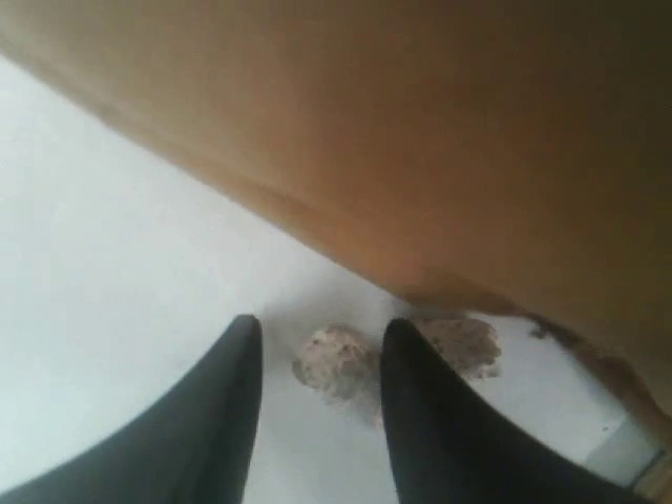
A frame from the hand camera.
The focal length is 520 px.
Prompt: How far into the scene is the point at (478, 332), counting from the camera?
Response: 14.0 centimetres

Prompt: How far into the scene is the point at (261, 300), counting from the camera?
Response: 13.6 centimetres

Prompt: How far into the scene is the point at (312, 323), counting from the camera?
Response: 13.8 centimetres

